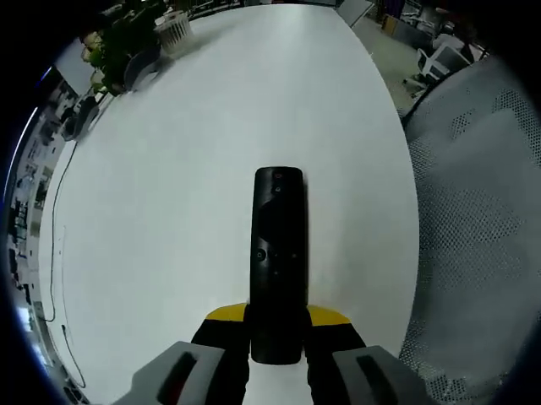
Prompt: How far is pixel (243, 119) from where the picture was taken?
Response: It's about 0.166m away.

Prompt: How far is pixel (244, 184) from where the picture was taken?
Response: It's about 0.147m away.

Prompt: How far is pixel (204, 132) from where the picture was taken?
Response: It's about 0.165m away.

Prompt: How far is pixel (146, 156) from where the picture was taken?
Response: It's about 0.165m away.

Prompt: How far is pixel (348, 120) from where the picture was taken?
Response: It's about 0.160m away.

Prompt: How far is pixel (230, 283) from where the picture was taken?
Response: It's about 0.128m away.

